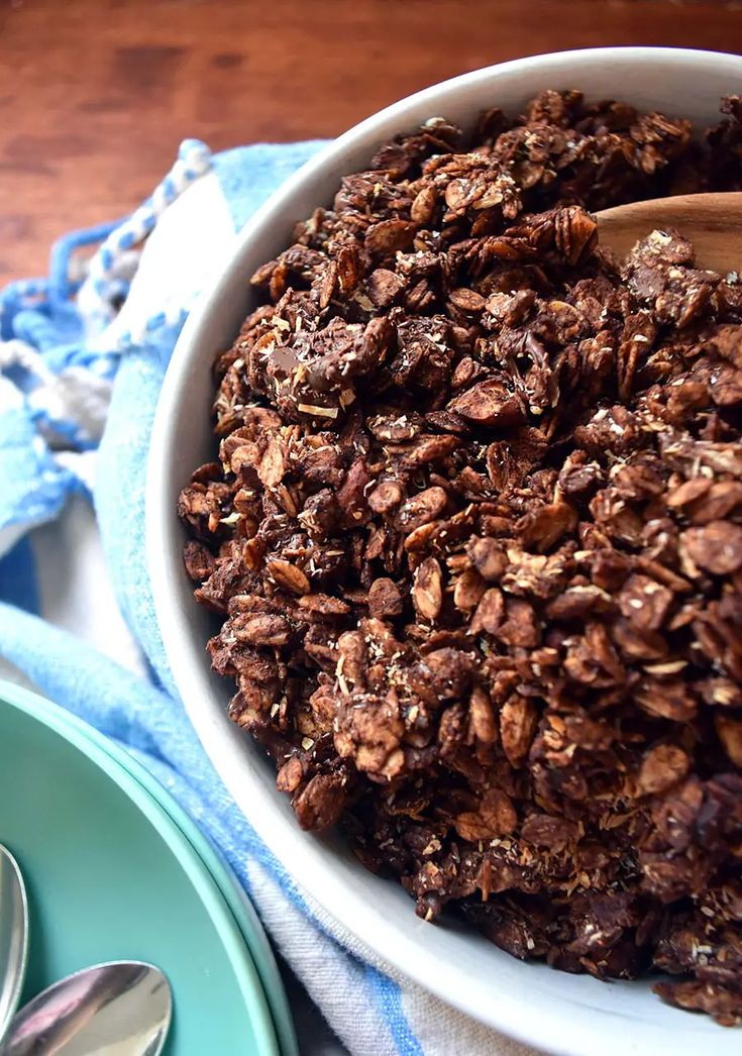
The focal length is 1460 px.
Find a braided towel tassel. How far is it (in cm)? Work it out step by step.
Position in the image: (130, 236)
Edges: (86, 325), (198, 139)
Apparent size = √((198 − 86)² + (325 − 139)²) = 217 px
True size ≈ 6.0 cm
Distance = focal length × true size / apparent size = 1460 × 6.0 / 217 = 40.4 cm
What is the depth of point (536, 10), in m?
0.43
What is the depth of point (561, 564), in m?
0.27
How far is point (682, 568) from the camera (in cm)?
26.7
